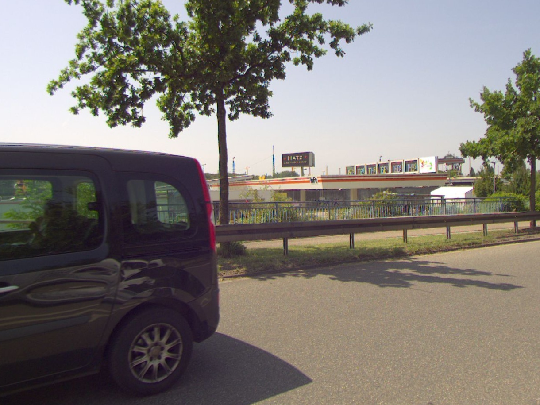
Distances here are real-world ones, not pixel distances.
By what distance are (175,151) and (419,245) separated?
831cm

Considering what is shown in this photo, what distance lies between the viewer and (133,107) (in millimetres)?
8999

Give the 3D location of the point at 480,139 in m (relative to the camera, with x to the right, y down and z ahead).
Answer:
(7.76, -2.23, 16.09)

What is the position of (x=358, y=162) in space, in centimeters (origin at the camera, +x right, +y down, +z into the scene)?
(756, -330, 3747)

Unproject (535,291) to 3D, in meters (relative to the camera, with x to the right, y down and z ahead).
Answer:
(3.98, 1.29, 6.60)

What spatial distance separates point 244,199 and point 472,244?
989 cm

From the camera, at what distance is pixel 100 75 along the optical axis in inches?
361

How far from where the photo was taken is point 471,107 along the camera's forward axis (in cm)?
1779

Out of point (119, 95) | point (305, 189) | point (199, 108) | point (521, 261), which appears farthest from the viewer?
point (199, 108)

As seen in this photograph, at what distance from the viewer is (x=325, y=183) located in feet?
86.6

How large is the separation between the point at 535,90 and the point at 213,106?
12072 millimetres

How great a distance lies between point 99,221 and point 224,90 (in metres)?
6.26

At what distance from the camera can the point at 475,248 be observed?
35.7 feet

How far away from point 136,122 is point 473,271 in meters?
7.21

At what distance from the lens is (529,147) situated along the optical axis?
51.3 feet

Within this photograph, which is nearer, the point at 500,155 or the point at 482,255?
the point at 482,255

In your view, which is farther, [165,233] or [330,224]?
[330,224]

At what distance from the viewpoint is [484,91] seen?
16.7m

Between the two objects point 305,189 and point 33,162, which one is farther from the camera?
point 305,189

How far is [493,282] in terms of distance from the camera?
7.18 m

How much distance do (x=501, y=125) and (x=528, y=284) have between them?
1094 cm

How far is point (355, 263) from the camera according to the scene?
869cm

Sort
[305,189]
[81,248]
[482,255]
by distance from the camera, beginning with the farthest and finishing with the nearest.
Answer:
[482,255] → [305,189] → [81,248]
